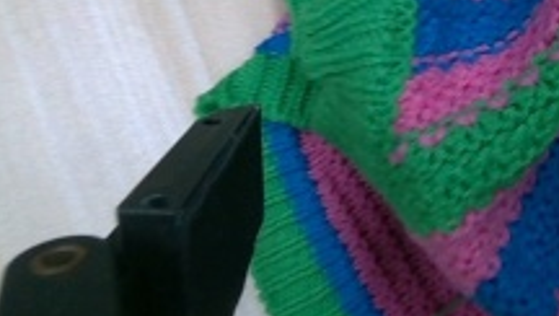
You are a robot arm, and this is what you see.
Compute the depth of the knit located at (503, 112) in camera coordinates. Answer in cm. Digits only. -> 7.8
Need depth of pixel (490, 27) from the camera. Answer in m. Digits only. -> 0.085
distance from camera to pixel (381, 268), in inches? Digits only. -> 4.6
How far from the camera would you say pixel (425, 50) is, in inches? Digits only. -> 3.3
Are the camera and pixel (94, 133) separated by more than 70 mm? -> Yes.
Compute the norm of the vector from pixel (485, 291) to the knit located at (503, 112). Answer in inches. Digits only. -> 1.1
